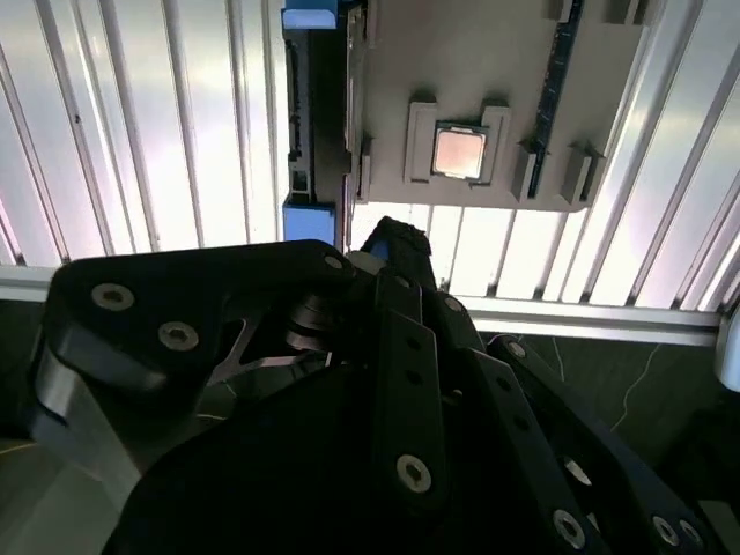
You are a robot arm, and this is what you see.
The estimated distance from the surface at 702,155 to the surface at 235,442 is 37.8 centimetres.
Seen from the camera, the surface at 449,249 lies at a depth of 36.9 centimetres.
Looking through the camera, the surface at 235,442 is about 6.5 centimetres away.
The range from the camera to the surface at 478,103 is 29.8 centimetres.
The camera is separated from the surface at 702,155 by 32.1 centimetres.
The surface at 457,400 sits 9.5 centimetres from the camera.
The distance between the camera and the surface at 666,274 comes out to 37.4 centimetres.
